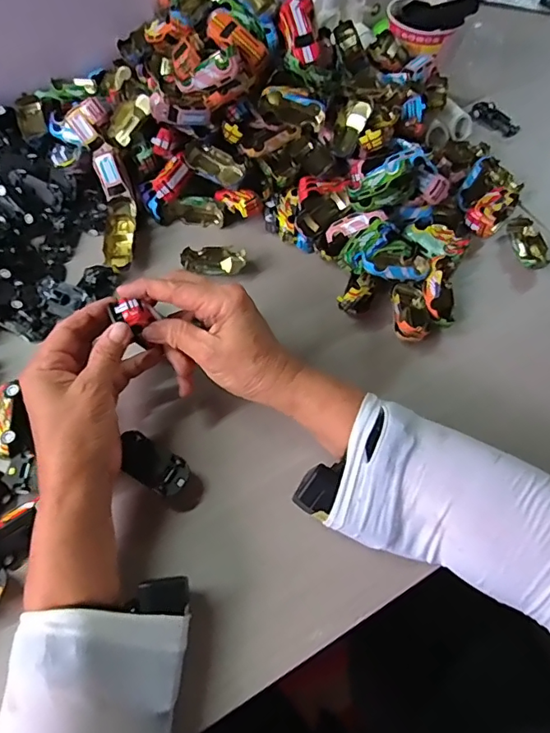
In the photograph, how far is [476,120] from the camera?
585 millimetres

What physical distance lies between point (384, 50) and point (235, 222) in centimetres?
31.1

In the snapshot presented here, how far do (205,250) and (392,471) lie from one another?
0.276 m

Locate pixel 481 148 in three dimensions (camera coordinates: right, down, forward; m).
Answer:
(0.234, -0.248, 0.549)

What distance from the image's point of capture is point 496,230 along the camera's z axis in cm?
50.8

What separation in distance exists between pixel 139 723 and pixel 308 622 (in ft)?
0.391

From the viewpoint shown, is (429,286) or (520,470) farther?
(429,286)

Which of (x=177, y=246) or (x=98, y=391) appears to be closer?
(x=98, y=391)

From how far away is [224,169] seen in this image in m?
0.492

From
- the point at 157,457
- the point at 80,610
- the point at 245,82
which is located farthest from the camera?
the point at 245,82

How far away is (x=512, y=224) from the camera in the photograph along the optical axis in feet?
1.653

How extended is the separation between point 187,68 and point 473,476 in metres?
0.404

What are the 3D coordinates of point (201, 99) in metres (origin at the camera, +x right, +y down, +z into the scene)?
(-0.069, -0.251, 0.445)

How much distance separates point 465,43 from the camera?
573 mm

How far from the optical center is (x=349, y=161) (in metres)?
0.481

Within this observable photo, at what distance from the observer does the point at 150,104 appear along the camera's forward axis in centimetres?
46.0

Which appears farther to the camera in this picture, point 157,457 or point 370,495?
point 157,457

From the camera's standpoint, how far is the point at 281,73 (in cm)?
45.7

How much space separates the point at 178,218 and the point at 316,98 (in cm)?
18.3

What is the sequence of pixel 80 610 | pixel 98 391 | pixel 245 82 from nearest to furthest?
pixel 80 610 < pixel 98 391 < pixel 245 82

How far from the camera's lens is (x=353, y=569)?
36.7 centimetres

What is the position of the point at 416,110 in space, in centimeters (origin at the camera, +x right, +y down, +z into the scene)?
(14.4, -26.1, 48.8)

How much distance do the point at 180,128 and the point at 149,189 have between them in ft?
0.227
